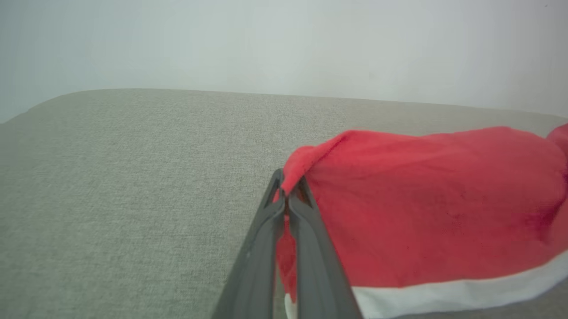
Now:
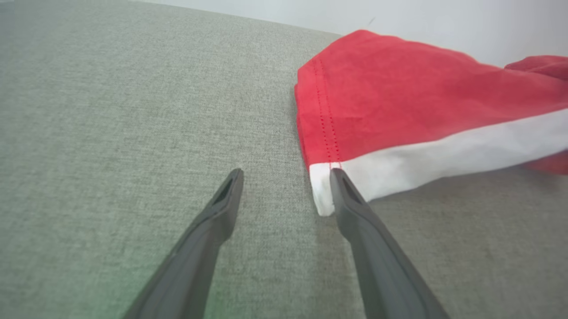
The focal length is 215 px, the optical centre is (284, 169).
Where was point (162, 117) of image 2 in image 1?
[210, 243]
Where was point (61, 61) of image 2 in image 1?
[109, 183]
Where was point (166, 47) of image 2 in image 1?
[199, 154]
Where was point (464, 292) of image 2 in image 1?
out of view
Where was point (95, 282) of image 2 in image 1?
out of view
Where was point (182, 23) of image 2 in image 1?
[208, 119]
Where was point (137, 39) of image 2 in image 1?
[173, 148]
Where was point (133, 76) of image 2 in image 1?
[177, 196]
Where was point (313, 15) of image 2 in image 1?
[317, 78]
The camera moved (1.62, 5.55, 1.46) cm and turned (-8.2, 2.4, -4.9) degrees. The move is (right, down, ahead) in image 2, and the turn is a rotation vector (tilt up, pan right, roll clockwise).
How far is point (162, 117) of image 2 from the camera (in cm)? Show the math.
Same point in image 1: (210, 243)
Lens distortion: small
Corrected for the turn = (210, 243) rotated by (8.2, -2.4, 4.9) degrees = (198, 204)
Parallax in y = 204 − 117 = 87 px
Pixels from centre = 204 − 169 = 35 px
Depth = (focal length × move down − pixels from centre × move ahead) / parallax = (215 × 5.55 − 35 × 1.46) / 87 = (1193.25 − 51.1) / 87 = 1142.15 / 87 = 13.1 cm
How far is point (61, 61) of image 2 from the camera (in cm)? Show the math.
Same point in image 1: (109, 183)
Lens distortion: too large to triangulate
Depth by eye ≈ 14.7 cm
